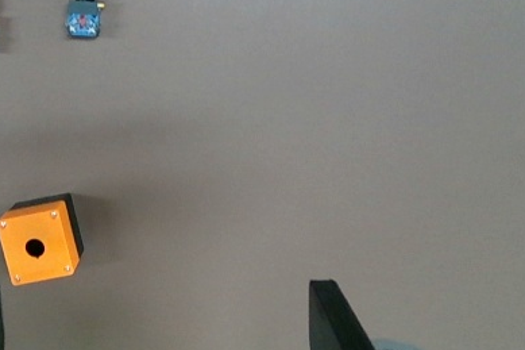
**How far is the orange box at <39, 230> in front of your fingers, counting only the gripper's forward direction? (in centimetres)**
Approximately 40.0 centimetres

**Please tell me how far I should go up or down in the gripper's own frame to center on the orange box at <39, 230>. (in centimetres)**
13.0 centimetres down

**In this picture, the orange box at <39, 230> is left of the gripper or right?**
Left

